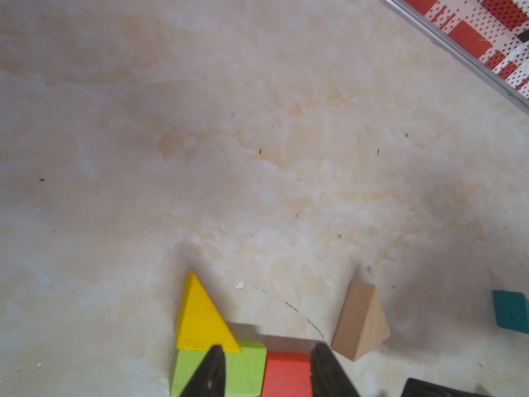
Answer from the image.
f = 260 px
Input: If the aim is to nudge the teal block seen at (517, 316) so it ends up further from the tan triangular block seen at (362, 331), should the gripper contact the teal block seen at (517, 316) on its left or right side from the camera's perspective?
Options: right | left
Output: left
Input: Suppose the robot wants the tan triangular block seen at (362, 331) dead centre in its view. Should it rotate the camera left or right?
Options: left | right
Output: right
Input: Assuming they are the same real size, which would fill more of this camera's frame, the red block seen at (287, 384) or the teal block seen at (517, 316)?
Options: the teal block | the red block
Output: the red block
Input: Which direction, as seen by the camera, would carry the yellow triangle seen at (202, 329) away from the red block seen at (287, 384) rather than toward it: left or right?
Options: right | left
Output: left
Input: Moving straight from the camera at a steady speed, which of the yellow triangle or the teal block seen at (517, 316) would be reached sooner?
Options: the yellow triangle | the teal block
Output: the yellow triangle
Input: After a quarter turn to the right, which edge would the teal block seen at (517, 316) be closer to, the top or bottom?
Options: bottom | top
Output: bottom
